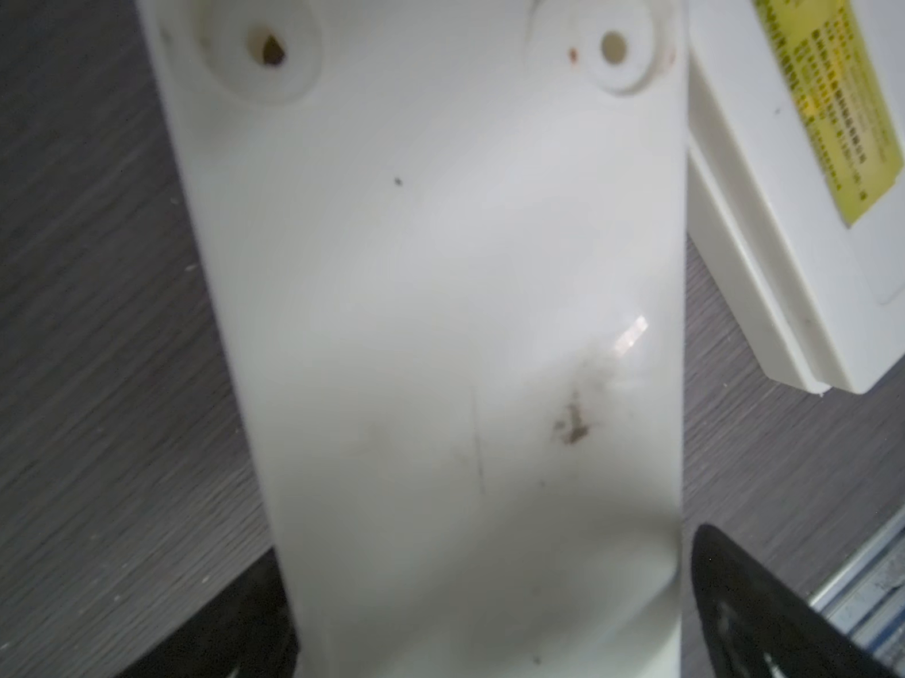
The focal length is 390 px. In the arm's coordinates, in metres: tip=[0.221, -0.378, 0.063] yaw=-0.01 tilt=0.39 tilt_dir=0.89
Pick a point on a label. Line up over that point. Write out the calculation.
Label: at (814, 34)
Where the gripper would land: (463, 458)
Error right in the image ≈ 0.088 m
Error up in the image ≈ 0.121 m
Image right, in the arm's axes = (cos(yaw), sin(yaw)) = (cos(-0.01), sin(-0.01)) = (1.000, -0.010)
Image up, in the arm's axes = (-sin(yaw), cos(yaw)) = (0.010, 1.000)
Move = error right × image right + error up × image up = 0.088 × (1.000, -0.010) + 0.121 × (0.010, 1.000) = (0.089, 0.120) m
New position = tip + move = (0.221, -0.378) + (0.089, 0.120) = (0.310, -0.258) m
Distance to move = √(0.089² + 0.120²) = 0.149 m
Lined up before moving (within 0.02 m)? 0.149 ≥ 0.02, so no
